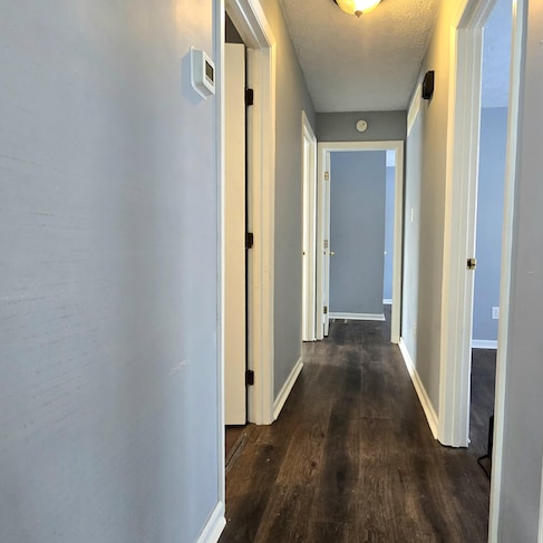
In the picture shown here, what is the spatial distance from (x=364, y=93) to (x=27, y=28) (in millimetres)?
3592

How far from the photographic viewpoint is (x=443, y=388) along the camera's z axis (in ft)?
6.87

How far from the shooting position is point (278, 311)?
2.58 m

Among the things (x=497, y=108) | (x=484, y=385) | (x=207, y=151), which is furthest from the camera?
(x=497, y=108)

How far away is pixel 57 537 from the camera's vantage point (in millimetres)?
718

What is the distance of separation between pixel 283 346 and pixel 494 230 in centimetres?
270

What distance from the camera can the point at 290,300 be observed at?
2980mm

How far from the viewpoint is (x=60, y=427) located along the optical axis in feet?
2.39

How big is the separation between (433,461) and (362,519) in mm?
599

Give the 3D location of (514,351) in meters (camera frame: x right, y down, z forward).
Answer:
(0.69, 0.23, 1.13)

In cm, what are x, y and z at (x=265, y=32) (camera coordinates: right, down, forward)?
(-2, -119, 212)

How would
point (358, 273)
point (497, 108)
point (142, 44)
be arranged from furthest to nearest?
1. point (358, 273)
2. point (497, 108)
3. point (142, 44)

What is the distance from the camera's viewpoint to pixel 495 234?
13.4 feet

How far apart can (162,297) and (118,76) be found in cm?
51

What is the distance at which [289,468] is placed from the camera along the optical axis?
1.92 metres

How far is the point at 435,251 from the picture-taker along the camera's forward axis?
2.39 metres

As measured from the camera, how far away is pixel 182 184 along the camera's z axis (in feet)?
3.94

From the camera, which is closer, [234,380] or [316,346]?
[234,380]

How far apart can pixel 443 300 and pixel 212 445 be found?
1.33m

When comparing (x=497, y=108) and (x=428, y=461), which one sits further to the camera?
(x=497, y=108)

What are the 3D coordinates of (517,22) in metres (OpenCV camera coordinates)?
(0.70, -0.70, 1.14)

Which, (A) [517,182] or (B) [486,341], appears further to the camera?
(B) [486,341]

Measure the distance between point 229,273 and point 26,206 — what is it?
169 cm
